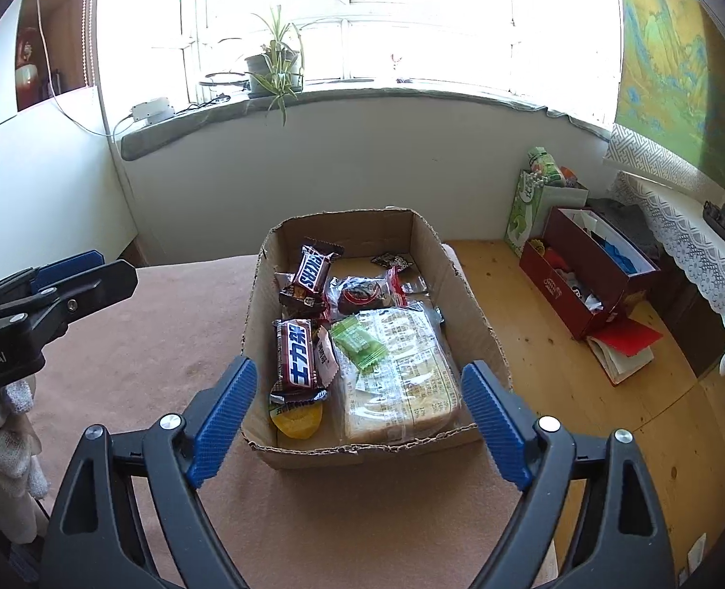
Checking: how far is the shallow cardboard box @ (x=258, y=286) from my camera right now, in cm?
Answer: Depth: 24.5 centimeters.
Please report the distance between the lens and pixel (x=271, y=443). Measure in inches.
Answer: Somewhere near 7.2 inches.
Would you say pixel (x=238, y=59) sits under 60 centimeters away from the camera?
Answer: No.
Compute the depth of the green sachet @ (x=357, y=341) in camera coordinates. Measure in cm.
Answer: That's 22.6 centimeters.
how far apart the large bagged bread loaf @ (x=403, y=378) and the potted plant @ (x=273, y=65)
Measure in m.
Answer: It's about 0.573 meters.
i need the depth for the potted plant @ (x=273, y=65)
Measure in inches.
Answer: Its depth is about 16.5 inches.
